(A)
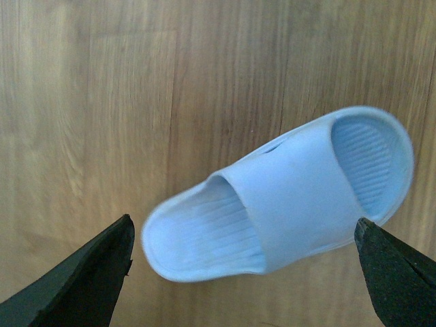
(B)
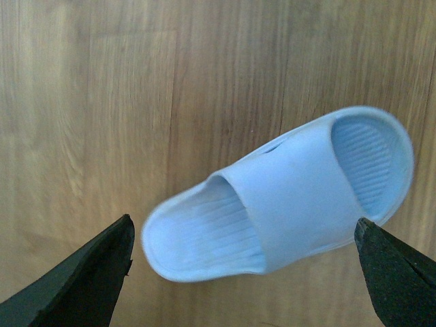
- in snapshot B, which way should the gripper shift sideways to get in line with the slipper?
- Right.
